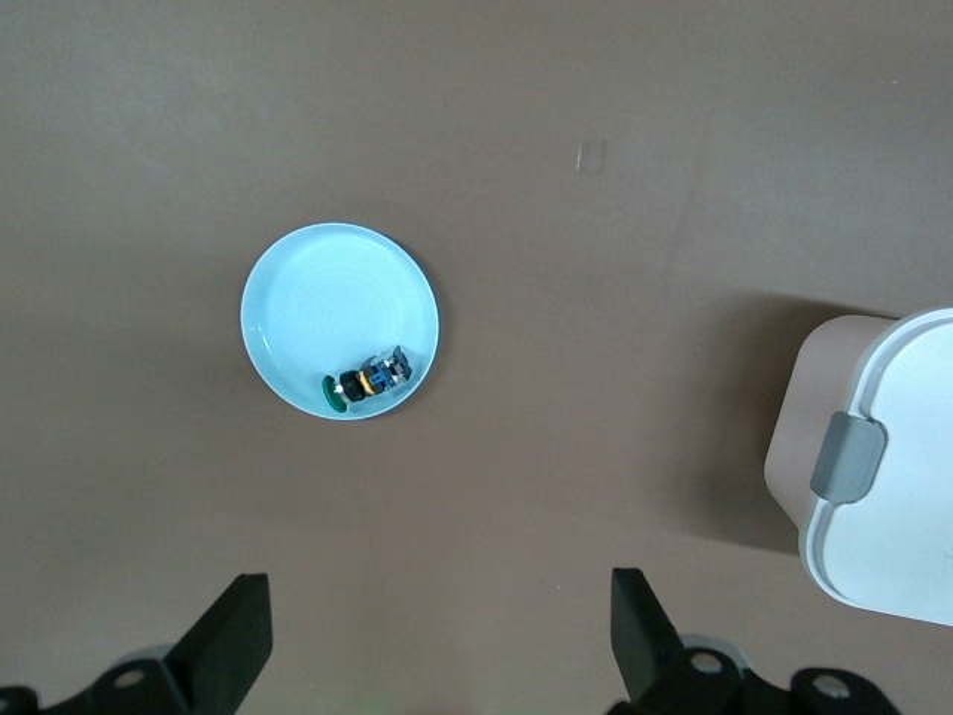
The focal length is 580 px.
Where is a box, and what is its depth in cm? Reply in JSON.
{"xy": [894, 493], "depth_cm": 40.9}
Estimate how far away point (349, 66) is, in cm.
50.0
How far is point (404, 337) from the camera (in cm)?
55.0
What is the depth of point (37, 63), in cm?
50.8
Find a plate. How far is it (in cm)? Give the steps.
Position in the image: (322, 307)
Edges: (241, 321), (440, 321)
Apparent span = 440 - 241 = 199 px
Real span ≈ 18.5 cm
Depth = focal length · real span / apparent span = 580 · 18.5 / 199 = 53.9 cm
